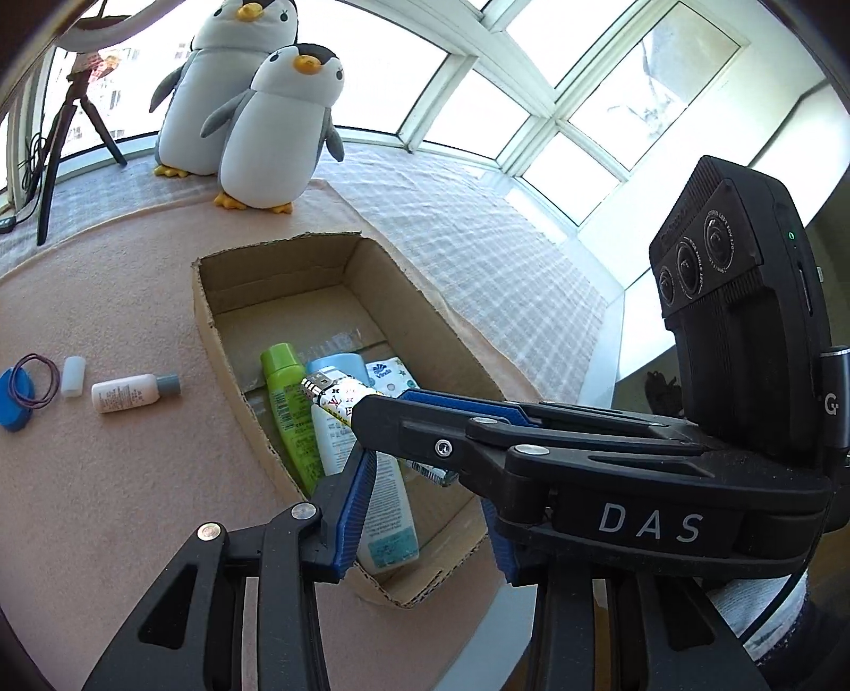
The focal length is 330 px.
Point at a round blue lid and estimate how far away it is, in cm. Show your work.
Pixel: (349, 363)
Edge pixels: (313, 360), (366, 370)
Apparent size = √((366 - 313)² + (370 - 360)²) = 54 px
Physical size ≈ 3.7 cm
Depth = focal length × physical size / apparent size = 330 × 3.7 / 54 = 22.6 cm
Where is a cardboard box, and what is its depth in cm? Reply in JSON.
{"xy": [340, 291], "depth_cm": 31.9}
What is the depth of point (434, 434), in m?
0.086
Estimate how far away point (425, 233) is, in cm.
50.7
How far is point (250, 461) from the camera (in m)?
0.193
